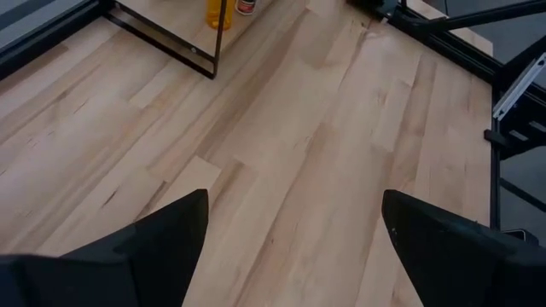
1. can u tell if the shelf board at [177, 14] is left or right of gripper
Compared with the jaws, the shelf board is off to the left.
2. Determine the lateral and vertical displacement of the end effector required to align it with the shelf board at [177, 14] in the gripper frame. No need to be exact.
In gripper coordinates, pointing the fingers straight at the shelf board at [177, 14] calls for a shift of 6 in to the left and 5 in up.
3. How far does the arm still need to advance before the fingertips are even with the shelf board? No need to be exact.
The axial distance from the jaws to the shelf board is 14 in.
